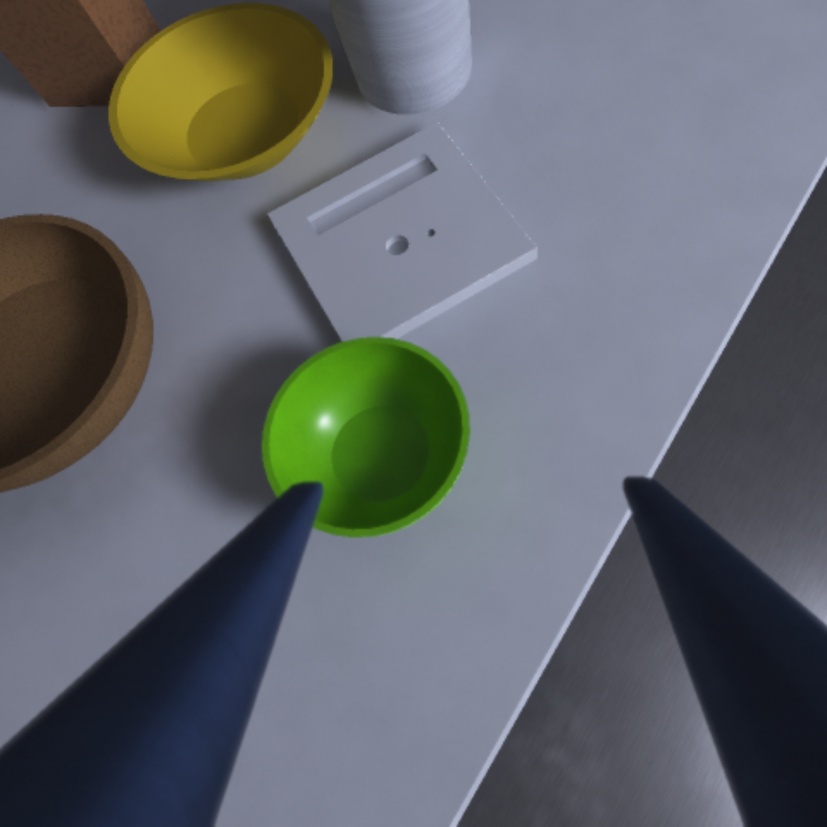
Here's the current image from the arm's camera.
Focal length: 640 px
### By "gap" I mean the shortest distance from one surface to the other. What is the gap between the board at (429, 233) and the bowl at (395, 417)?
1.4 cm.

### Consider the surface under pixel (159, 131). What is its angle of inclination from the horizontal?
49°.

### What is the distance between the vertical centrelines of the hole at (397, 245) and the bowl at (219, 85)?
12.9 cm.

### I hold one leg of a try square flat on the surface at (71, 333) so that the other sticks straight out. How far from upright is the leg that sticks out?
0°.

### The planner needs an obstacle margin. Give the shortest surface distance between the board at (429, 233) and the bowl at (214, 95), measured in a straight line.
2.0 cm.

